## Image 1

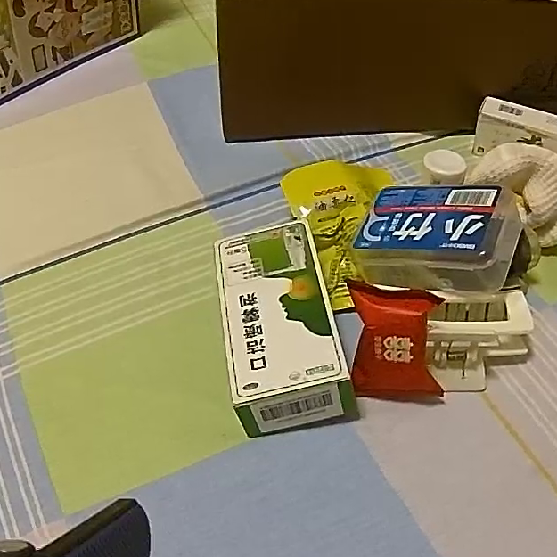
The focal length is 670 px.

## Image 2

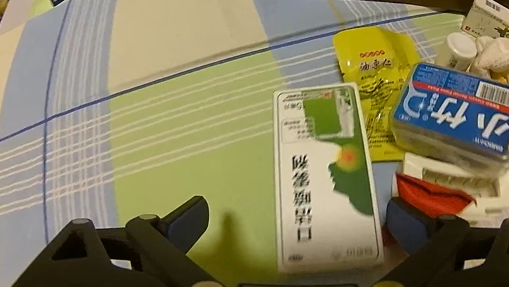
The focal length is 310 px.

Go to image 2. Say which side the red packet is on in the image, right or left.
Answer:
Right
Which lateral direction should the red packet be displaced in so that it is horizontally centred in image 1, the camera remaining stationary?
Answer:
Left
